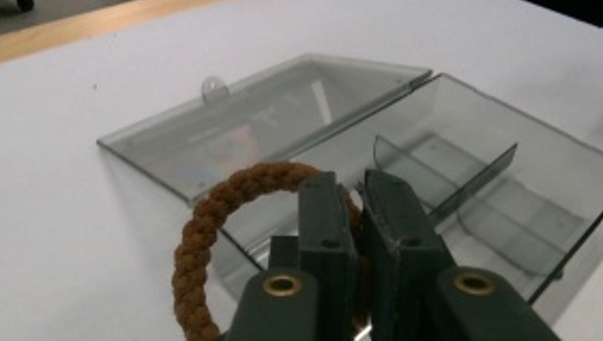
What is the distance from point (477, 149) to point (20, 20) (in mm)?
1836

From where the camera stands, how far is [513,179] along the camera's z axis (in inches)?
11.26

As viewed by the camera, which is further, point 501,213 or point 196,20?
point 196,20

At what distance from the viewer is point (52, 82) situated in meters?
0.345

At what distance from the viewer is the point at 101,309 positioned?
209 millimetres

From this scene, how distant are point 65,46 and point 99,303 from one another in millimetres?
263

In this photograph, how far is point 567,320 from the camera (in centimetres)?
21.5

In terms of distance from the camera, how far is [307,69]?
37.4 cm

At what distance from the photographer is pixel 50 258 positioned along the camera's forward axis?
22.8 centimetres

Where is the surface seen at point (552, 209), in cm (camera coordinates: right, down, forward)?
(14.7, 2.3, 27.0)

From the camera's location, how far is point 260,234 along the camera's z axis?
0.806ft

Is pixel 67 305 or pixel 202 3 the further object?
pixel 202 3

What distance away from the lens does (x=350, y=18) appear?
17.75 inches

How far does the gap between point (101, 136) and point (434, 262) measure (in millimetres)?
274

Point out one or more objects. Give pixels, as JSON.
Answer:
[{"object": "brown rope ring", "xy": [217, 239]}]

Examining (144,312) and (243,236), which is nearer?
(144,312)

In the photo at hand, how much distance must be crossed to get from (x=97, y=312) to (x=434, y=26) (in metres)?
0.381

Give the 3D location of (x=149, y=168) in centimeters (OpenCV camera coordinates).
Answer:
(-9.2, -0.1, 28.1)
